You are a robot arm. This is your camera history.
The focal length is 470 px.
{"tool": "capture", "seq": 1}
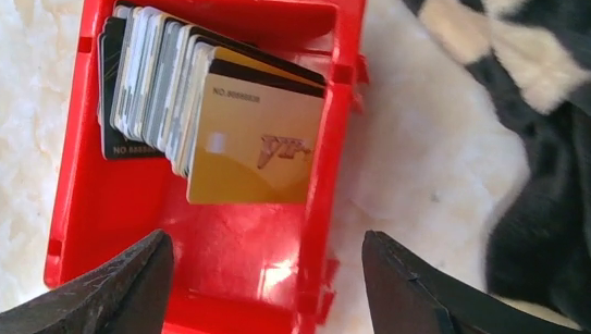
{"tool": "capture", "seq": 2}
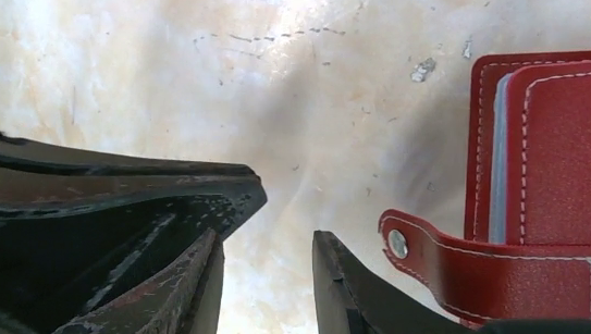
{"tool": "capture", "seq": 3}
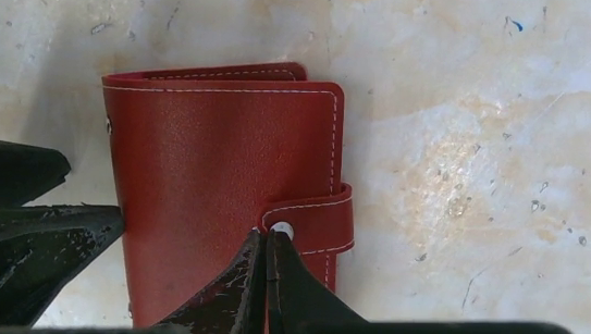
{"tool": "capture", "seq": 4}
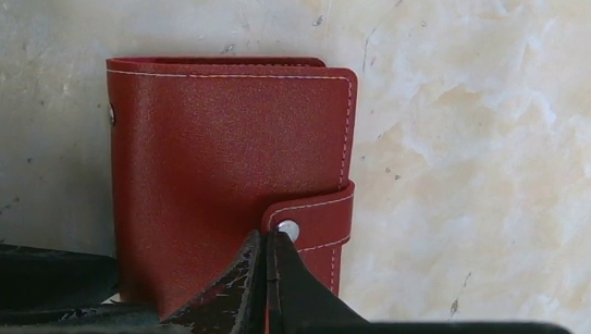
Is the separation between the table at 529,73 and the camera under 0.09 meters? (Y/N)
N.
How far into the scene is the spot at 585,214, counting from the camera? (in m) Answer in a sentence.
The picture puts the spot at 585,214 at a depth of 0.234 meters.
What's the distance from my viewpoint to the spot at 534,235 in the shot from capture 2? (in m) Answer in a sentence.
The distance between the lens and the spot at 534,235 in the shot from capture 2 is 0.110 meters.
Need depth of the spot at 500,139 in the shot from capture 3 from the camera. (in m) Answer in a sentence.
The spot at 500,139 in the shot from capture 3 is at a depth of 0.161 meters.
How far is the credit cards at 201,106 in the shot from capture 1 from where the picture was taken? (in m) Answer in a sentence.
The camera's distance to the credit cards at 201,106 in the shot from capture 1 comes out to 0.188 meters.
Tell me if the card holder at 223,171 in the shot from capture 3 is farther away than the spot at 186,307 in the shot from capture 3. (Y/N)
Y.
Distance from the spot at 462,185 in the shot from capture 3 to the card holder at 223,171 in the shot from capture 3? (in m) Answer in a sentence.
The 3D distance between the card holder at 223,171 in the shot from capture 3 and the spot at 462,185 in the shot from capture 3 comes to 0.083 meters.
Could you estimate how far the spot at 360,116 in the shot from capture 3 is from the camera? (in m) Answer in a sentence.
In camera coordinates, the spot at 360,116 in the shot from capture 3 has a depth of 0.164 meters.
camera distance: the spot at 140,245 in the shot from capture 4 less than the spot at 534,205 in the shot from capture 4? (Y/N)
Y.
